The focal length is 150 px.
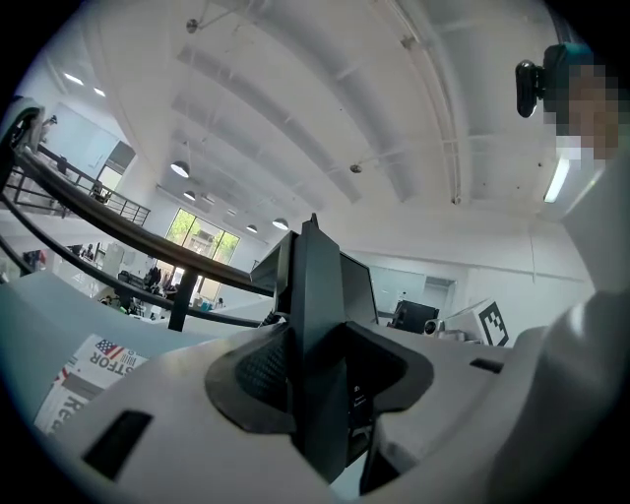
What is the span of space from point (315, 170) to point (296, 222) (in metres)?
2.542

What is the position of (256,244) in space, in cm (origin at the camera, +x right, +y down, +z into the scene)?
(-273.9, -30.9, 652.7)

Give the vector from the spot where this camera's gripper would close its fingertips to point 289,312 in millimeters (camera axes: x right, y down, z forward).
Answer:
(-25, -15, -21)

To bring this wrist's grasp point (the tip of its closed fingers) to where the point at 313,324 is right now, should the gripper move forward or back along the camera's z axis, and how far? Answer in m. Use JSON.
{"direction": "back", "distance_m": 0.028}

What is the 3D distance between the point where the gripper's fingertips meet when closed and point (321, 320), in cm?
2.6

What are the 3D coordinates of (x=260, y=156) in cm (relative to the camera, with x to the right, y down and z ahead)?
(-149.6, -255.4, 344.8)

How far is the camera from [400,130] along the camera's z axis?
6.182 feet

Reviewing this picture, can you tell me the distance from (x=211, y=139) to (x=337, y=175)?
11.534 ft

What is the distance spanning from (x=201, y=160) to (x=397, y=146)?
17.409 ft

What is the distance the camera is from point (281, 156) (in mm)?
3390

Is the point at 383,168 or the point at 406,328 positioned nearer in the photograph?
the point at 406,328

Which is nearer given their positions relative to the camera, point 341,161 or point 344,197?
point 341,161

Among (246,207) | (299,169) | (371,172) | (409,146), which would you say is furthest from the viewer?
(246,207)

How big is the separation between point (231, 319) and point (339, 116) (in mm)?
3219

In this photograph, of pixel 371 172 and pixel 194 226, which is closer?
pixel 371 172

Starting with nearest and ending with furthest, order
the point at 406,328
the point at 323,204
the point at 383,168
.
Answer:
1. the point at 406,328
2. the point at 383,168
3. the point at 323,204

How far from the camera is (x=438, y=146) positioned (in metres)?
1.740

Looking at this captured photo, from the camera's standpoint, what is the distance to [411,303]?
1371 millimetres

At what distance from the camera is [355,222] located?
13.362ft

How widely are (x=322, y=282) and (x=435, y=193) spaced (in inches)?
152.70

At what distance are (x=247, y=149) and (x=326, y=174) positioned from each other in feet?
7.222

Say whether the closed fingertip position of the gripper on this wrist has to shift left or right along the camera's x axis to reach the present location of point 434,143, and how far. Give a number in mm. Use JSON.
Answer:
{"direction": "right", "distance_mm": 1939}

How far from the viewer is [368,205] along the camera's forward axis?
3.978m

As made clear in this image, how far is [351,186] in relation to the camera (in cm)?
375.3

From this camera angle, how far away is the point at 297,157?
3362mm

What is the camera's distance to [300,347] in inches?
2.97

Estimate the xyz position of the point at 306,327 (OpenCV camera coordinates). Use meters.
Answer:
(-0.005, 0.043, 0.079)
